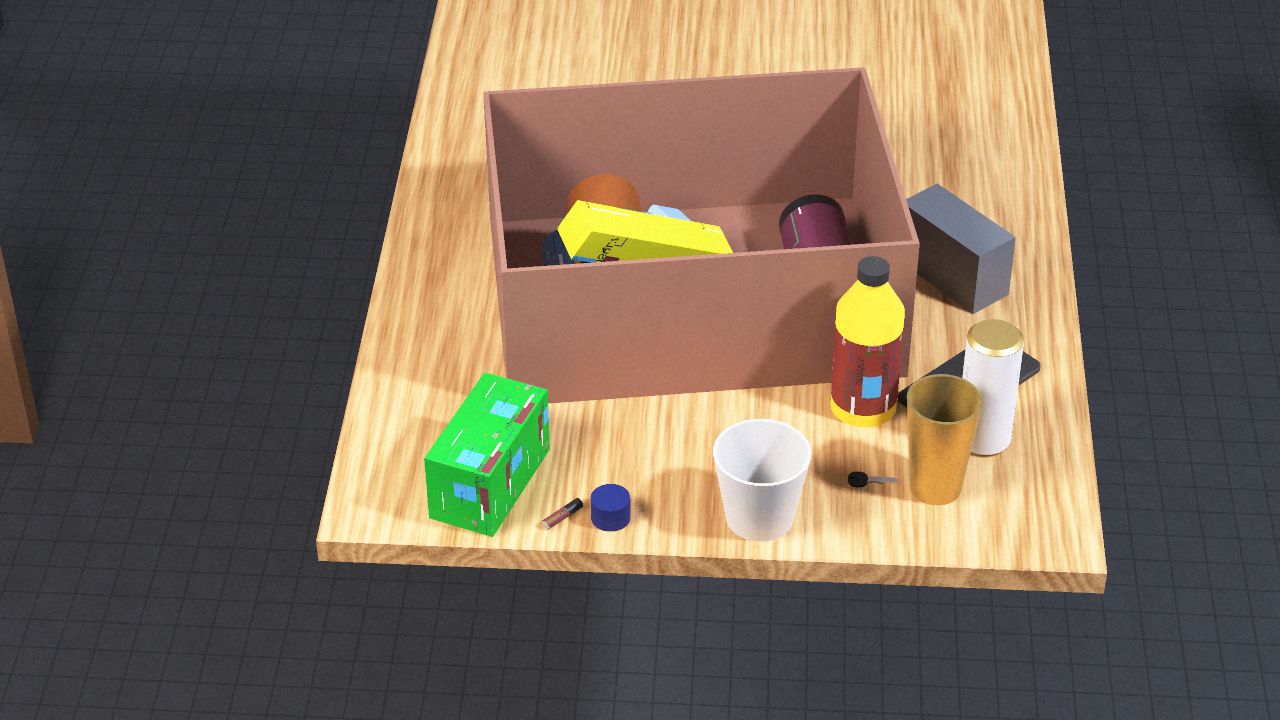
- spatial distance the box at column 487, row 454 to the cup at column 940, row 435: 0.42 m
- the battery at column 562, row 513 distance to camera: 2.33 m
- distance camera to the bottle at column 867, row 348: 2.37 m
- more distant: the point at column 178, row 69 or the point at column 748, row 102: the point at column 178, row 69
- the bottle at column 867, row 348 / the battery at column 562, row 513 distance: 0.33 m
- the point at column 891, row 61 distance from viewpoint: 2.91 m
